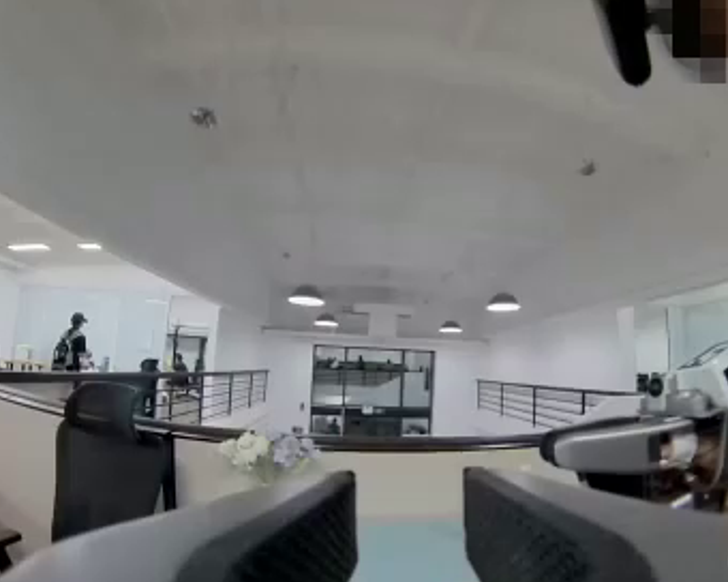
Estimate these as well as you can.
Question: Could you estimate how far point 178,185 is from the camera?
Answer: Approximately 3.156 metres.

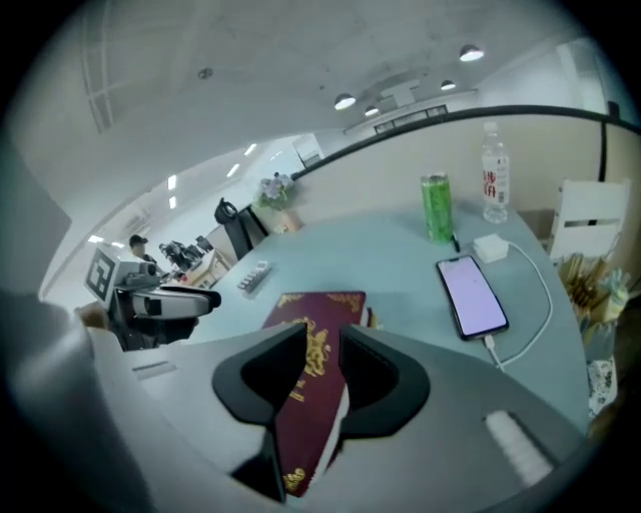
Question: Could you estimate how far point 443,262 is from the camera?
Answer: Approximately 0.246 metres.

